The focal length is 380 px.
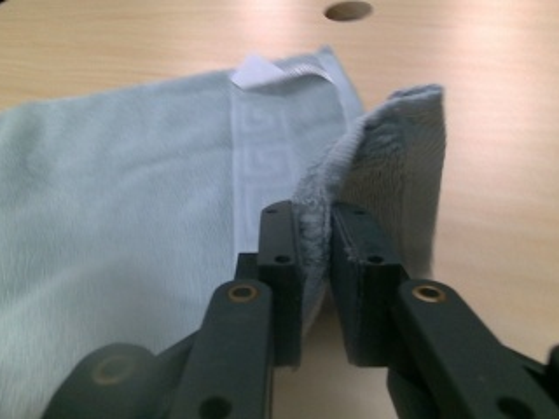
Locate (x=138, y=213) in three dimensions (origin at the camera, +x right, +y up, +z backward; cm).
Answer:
(-8.1, -0.3, -21.8)

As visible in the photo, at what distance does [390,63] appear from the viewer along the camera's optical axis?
0.30 metres

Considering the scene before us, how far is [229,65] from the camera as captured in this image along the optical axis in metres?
0.34

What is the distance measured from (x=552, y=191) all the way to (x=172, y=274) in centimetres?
20.7

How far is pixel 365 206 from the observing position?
14.5cm

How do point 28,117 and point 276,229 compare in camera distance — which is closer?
point 276,229

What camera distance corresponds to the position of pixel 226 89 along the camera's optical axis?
0.29 metres

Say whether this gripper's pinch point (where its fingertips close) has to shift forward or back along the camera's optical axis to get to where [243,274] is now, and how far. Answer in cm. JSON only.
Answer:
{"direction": "back", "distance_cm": 2.9}

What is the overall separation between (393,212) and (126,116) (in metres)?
0.22

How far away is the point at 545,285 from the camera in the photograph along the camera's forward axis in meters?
0.17

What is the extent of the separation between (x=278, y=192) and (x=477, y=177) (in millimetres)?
115

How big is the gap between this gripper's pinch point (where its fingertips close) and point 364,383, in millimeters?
91

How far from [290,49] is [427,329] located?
1.074 feet

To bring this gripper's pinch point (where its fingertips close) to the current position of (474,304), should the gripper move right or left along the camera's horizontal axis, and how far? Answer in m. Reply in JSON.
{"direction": "right", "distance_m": 0.082}

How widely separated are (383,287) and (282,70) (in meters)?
0.25

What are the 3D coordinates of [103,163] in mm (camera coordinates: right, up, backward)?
(-116, 31, -251)

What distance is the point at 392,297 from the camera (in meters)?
0.08

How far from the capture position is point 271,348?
0.214 feet

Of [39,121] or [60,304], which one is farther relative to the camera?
[39,121]

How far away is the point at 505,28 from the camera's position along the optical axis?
31.1 cm

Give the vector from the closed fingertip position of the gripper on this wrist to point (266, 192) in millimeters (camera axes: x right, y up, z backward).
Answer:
(-16, 16, -102)

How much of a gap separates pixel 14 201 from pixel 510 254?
0.29m

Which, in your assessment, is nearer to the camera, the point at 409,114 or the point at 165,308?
the point at 409,114

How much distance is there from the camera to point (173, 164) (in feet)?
0.79

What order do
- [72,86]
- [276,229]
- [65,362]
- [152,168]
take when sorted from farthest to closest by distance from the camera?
[72,86] → [152,168] → [65,362] → [276,229]

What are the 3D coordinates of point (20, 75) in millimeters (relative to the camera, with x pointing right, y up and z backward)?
(-272, 140, -395)

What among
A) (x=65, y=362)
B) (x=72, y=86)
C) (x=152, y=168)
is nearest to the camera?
(x=65, y=362)
